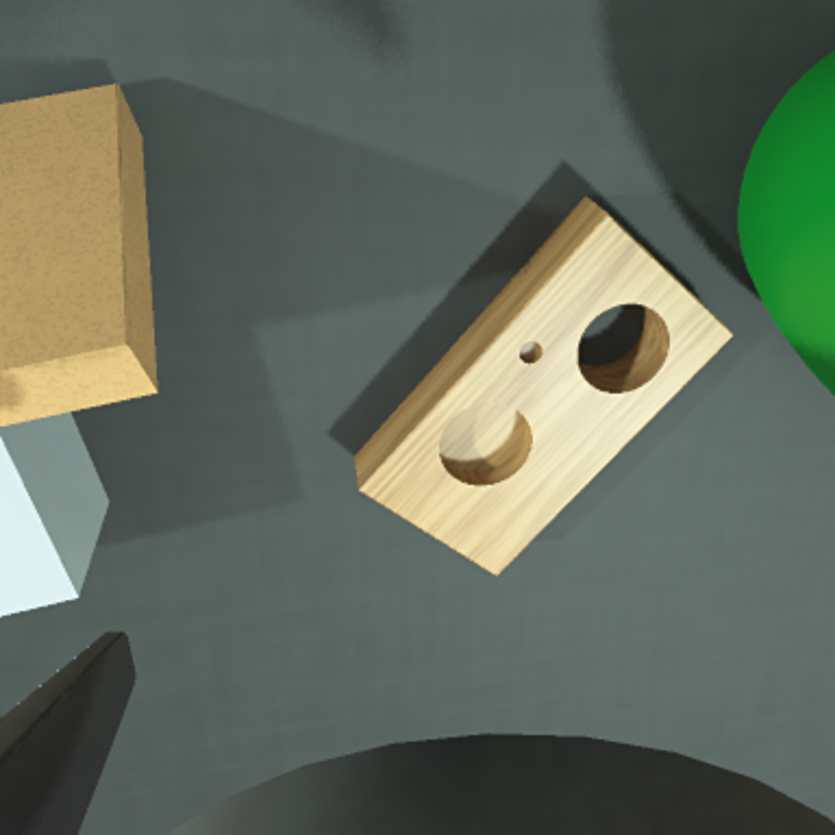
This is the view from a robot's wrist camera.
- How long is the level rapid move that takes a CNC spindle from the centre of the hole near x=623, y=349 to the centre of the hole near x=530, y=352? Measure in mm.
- 25 millimeters
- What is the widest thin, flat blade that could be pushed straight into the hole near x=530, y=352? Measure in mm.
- 6 millimeters
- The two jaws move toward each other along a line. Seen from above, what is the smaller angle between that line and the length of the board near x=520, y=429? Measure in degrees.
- 46 deg
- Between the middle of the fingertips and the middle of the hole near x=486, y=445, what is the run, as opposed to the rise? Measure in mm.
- 33 millimeters
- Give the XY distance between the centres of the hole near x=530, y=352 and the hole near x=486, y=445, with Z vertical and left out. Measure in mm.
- 29 millimeters
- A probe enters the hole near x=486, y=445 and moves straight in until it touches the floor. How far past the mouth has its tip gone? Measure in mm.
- 8 millimeters
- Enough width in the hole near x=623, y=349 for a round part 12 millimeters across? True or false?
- true
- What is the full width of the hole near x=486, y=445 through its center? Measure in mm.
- 26 millimeters
